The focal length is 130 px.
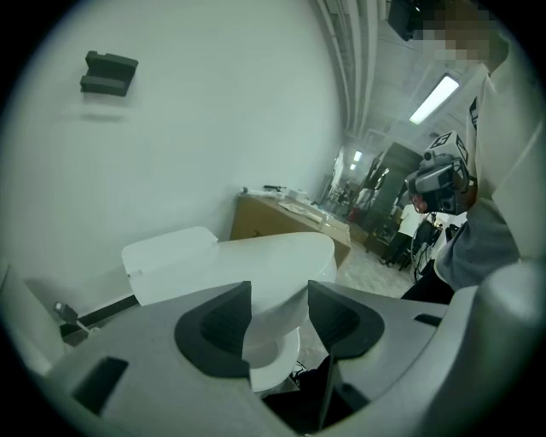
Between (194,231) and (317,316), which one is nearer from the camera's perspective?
(317,316)

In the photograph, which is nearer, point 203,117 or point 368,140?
point 203,117

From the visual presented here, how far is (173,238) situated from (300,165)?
61.81 inches

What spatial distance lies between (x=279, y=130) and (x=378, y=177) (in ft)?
12.147

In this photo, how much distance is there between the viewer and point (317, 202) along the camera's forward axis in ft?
12.166

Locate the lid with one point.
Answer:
(274, 251)

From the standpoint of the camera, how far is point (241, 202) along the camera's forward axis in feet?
2.973

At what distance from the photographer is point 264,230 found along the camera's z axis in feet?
2.776

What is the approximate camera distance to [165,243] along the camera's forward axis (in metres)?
0.417

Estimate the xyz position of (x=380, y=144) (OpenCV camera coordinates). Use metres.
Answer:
(2.879, -2.111, 2.717)

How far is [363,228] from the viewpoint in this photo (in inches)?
114.15

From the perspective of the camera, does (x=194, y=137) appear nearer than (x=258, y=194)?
Yes

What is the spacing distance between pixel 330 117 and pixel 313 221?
1.986 metres

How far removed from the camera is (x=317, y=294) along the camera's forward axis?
81 millimetres

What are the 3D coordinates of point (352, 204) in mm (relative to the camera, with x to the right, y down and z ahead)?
(2396, -496, 3717)

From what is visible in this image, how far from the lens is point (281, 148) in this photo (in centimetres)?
107.3

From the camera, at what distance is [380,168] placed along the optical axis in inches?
120.18

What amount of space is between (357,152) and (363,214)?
229.6cm
